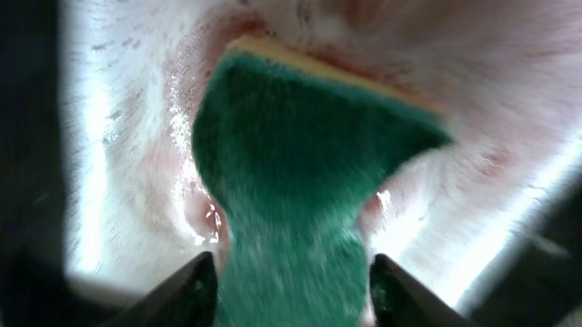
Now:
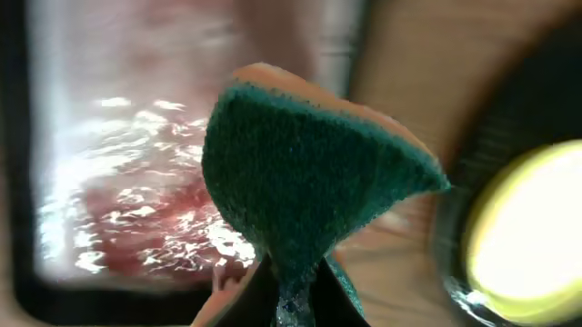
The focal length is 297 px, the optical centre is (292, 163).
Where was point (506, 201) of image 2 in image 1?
out of view
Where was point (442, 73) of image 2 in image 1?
out of view
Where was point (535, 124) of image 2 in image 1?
out of view
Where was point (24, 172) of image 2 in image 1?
[47, 122]
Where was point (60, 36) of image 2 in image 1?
out of view
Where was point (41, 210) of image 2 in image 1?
[75, 193]
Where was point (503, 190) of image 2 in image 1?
out of view
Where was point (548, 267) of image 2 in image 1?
out of view
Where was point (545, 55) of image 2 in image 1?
out of view
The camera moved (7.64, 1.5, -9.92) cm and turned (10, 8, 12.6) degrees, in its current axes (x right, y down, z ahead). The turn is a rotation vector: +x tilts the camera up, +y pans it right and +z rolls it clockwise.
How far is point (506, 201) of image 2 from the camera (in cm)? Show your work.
In image 1: out of view, so can't triangulate
Estimated depth ≈ 27.3 cm
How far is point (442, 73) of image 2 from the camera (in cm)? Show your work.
In image 1: out of view, so can't triangulate
Estimated depth ≈ 22.9 cm
